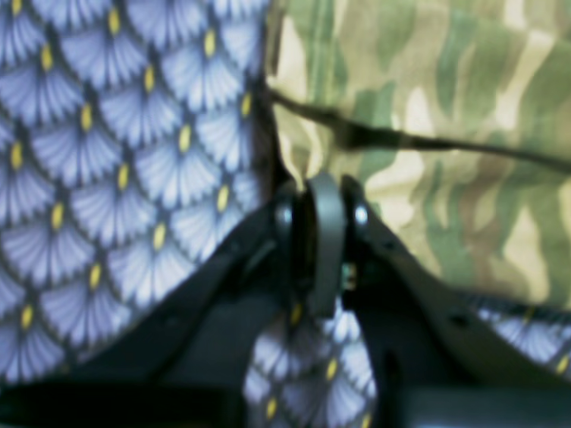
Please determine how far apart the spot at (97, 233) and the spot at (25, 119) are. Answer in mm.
51mm

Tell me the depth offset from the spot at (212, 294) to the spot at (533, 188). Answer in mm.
49mm

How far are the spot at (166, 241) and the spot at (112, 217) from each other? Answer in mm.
22mm

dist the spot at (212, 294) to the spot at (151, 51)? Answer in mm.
105mm

